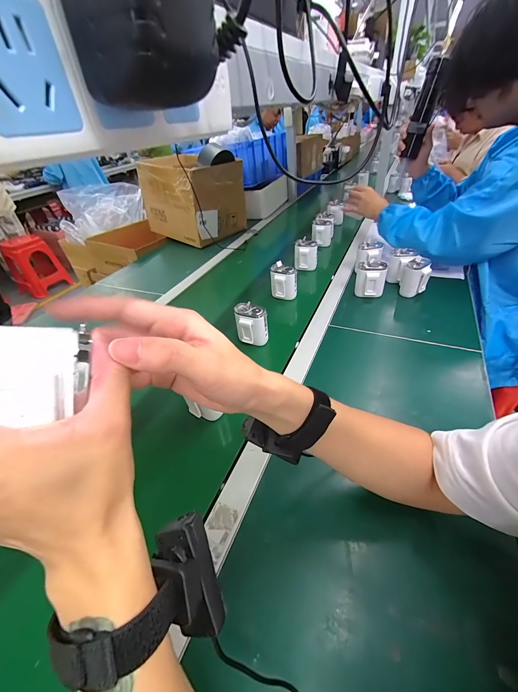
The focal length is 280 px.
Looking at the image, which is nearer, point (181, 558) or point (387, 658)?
point (181, 558)

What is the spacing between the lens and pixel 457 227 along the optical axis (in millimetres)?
678

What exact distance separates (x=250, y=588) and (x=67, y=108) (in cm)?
40.3

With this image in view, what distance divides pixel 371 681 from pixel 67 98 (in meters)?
0.45

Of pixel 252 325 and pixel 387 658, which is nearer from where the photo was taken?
pixel 387 658

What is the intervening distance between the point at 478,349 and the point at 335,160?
2110mm

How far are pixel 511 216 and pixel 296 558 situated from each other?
0.80 metres

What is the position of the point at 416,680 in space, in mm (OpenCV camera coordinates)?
(138, 293, 248)

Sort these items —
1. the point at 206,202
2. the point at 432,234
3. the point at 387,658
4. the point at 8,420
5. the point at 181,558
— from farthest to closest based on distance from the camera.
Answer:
the point at 206,202 → the point at 432,234 → the point at 387,658 → the point at 181,558 → the point at 8,420

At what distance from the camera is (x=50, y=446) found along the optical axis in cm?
13.6

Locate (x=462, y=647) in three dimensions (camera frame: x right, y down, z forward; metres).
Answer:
(0.187, 0.277, 0.260)

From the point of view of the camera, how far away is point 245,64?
0.761 feet

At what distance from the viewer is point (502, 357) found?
0.76m

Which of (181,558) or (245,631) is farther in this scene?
(245,631)

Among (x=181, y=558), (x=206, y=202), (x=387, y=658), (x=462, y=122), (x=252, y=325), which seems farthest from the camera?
(x=462, y=122)

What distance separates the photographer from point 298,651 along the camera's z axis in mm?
264

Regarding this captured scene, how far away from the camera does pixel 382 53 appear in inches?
27.96

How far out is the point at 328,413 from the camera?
0.25 metres

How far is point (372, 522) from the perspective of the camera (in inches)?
13.62

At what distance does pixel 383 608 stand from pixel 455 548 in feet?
0.35

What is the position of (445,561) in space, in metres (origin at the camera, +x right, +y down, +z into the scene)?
(0.204, 0.234, 0.308)

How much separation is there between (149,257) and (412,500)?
44.61 inches

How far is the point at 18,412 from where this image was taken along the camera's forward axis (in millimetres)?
142
